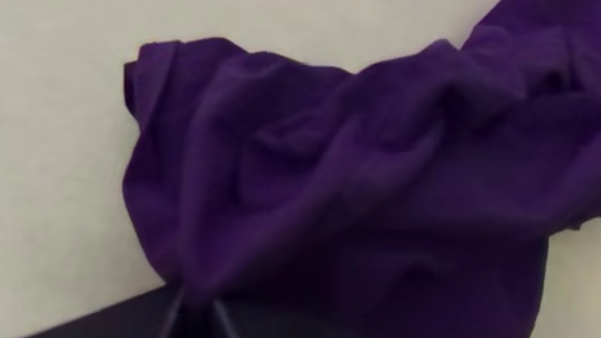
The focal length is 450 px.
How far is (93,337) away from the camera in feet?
0.186

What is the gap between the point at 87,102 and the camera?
0.230 m

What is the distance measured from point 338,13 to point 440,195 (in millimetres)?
223

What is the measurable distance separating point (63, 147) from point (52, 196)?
0.031 m

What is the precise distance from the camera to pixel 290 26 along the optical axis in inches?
12.04

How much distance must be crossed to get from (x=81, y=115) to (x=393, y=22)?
0.242 m

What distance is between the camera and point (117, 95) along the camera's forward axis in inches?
9.31

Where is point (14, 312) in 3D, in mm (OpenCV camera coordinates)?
(-118, 63, 155)

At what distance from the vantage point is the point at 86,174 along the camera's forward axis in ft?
0.665

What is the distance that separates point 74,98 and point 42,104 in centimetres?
2.0

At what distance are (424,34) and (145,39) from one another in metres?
0.213

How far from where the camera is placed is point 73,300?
0.166 m

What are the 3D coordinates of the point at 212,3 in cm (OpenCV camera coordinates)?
(-6.0, -12.1, 30.6)

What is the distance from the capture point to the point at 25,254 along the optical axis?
0.171 m

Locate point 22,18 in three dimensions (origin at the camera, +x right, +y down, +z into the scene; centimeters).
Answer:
(-19.2, -11.1, 26.2)

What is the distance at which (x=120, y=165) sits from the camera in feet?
0.692

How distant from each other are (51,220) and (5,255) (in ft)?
0.092

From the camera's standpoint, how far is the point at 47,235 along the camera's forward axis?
0.179m
